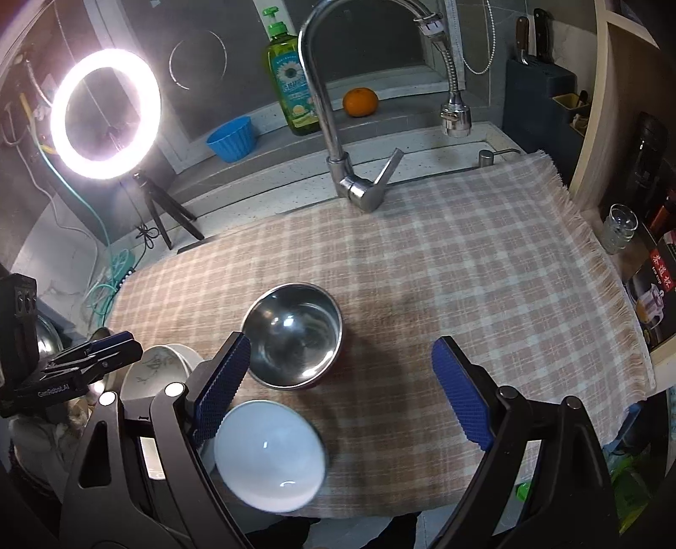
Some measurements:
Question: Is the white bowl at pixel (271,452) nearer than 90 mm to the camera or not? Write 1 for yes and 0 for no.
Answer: 0

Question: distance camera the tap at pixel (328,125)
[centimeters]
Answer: 31.6 cm

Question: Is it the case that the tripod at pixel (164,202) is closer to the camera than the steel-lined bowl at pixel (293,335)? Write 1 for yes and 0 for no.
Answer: 0

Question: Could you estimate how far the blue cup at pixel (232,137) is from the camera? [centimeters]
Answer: 44.9 cm

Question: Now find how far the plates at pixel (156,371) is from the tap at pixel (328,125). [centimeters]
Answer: 41.5 cm

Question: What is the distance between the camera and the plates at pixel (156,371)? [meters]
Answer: 0.275 m

